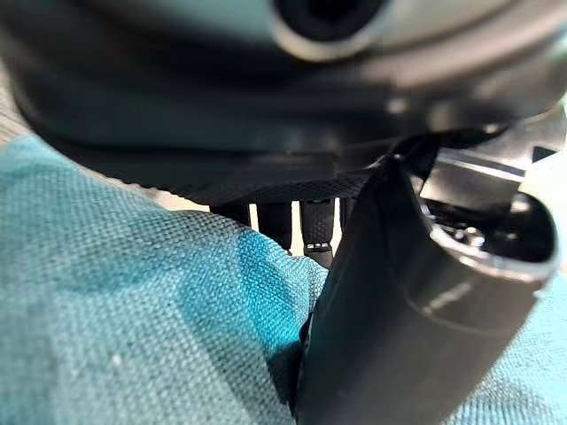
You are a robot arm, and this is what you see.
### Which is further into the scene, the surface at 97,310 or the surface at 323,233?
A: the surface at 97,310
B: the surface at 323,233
B

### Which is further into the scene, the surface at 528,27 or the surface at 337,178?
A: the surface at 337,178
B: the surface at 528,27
A

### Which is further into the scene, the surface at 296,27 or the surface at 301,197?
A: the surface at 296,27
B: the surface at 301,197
B

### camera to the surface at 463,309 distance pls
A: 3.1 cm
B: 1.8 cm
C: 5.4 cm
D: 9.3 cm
C

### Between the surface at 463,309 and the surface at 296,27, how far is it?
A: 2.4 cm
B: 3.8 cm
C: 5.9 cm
C

